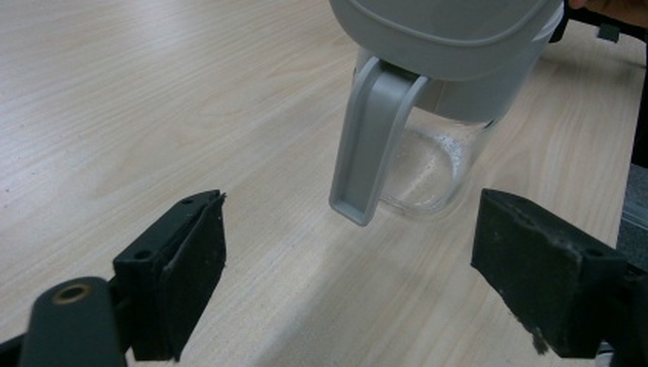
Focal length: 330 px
> In terms of distance to the camera, which is greater: pixel (87,98) or pixel (277,274)? Reply in plain English.
Looks like pixel (87,98).
> Is pixel (75,341) more distant from the camera than 3 cm?
yes
> Which has more distance from the camera: pixel (495,22) or pixel (343,68)? Reply in plain English.
pixel (343,68)
> Quick one: depth of pixel (132,222) (centimetres)? Round it. Reply in plain English.
I'd estimate 18 cm.
> Would you say pixel (167,106) lies more than 10 cm from where the camera is?
yes
